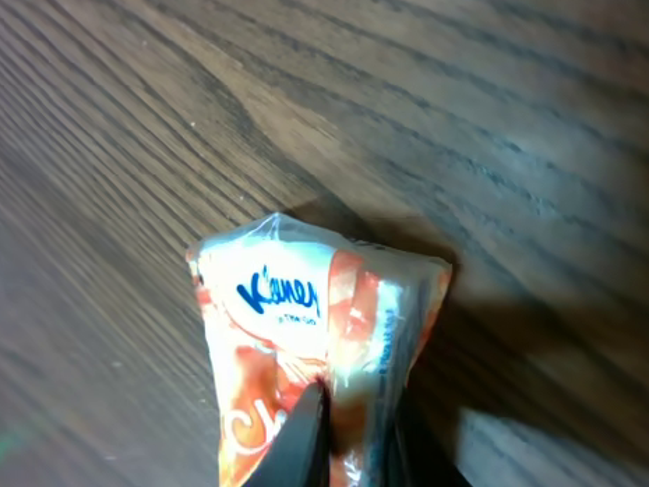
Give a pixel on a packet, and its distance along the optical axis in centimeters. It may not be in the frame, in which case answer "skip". (x=321, y=324), 8.8 cm
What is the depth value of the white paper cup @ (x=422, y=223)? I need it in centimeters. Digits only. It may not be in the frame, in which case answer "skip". skip
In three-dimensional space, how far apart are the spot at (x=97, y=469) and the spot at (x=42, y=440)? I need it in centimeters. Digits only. 4.2
